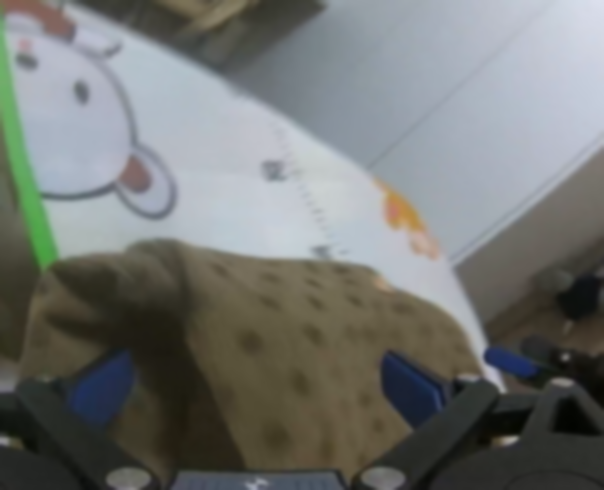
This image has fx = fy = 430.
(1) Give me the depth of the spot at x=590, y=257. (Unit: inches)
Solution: 46.0 inches
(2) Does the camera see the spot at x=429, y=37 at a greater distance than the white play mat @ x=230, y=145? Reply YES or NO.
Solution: YES
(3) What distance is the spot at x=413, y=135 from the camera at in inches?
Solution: 44.1 inches
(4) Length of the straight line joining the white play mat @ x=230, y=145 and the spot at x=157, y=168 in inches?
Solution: 4.1 inches
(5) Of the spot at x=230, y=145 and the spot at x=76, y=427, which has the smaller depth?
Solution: the spot at x=76, y=427
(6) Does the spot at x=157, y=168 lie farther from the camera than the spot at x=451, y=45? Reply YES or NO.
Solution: NO
